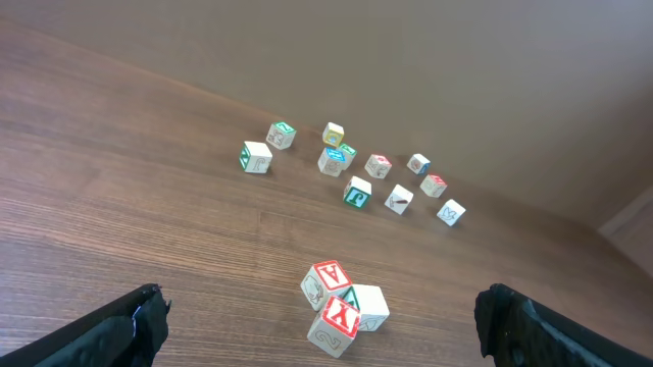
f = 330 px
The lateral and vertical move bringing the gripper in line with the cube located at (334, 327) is 0.6 centimetres right and 13.8 centimetres down.
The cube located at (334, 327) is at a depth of 25.4 centimetres.
